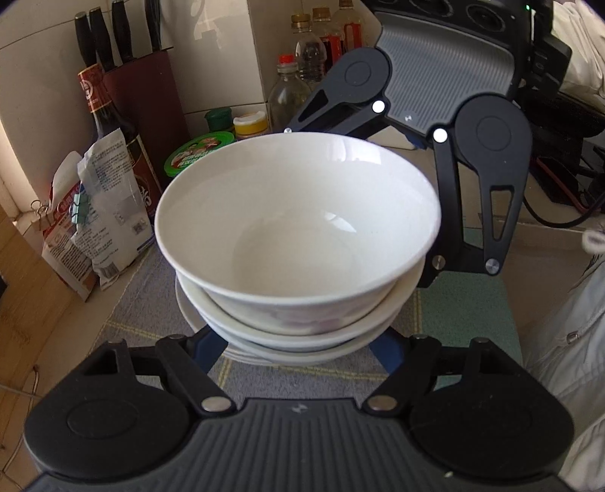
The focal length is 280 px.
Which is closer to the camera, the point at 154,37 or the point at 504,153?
the point at 504,153

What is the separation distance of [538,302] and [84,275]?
0.53m

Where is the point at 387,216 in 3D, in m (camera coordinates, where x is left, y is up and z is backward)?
(-0.040, 0.017, -0.124)

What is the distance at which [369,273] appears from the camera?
12.0 cm

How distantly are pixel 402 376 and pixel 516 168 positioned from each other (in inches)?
4.01

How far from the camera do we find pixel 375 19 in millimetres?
525

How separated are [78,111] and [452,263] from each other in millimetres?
473

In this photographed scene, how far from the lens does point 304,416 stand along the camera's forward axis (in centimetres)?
5.5

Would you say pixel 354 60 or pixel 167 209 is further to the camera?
pixel 354 60

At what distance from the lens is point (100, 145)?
0.790 feet

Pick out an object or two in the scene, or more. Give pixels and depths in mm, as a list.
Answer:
- big white bowl (298, 223): 144 mm

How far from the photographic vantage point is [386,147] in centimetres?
44.9

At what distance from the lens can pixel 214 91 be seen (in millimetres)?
367

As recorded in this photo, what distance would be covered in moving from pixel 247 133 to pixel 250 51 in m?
0.12

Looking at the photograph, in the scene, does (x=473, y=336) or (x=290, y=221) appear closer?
(x=290, y=221)

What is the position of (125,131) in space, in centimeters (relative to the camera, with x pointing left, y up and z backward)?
(21.3, 15.1, -27.4)

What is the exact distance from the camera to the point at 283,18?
12.91 inches

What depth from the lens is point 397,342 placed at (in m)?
0.10
